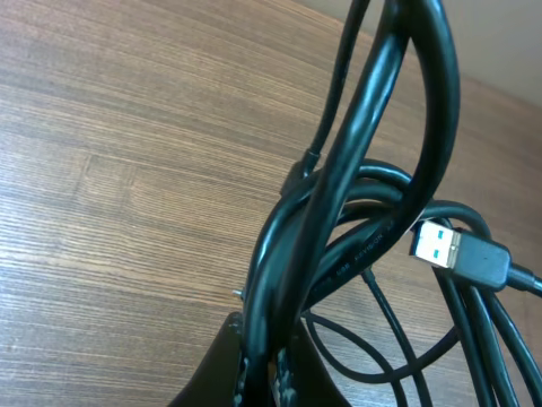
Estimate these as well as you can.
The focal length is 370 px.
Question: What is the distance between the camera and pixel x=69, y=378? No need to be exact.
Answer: 24 cm

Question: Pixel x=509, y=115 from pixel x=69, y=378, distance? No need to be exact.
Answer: 63 cm

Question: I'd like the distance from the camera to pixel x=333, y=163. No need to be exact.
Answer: 6 cm

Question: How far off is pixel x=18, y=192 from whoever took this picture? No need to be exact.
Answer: 27 cm

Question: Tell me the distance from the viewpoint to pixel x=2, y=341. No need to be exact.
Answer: 23 cm

